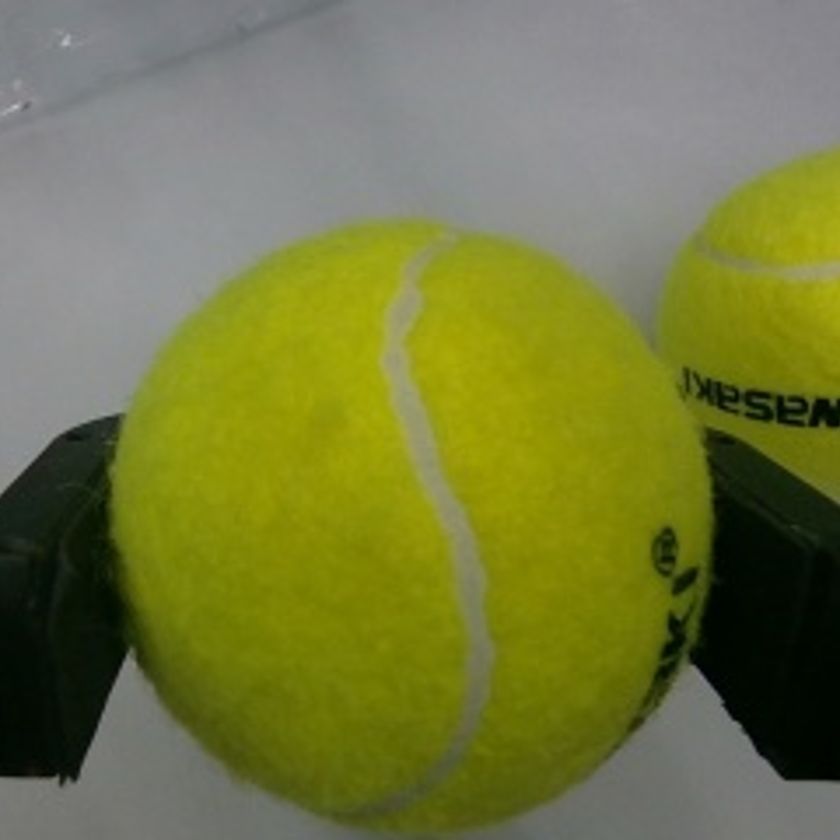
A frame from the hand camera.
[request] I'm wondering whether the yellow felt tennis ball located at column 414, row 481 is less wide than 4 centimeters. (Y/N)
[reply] N
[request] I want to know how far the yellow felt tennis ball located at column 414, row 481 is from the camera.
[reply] 2.4 inches
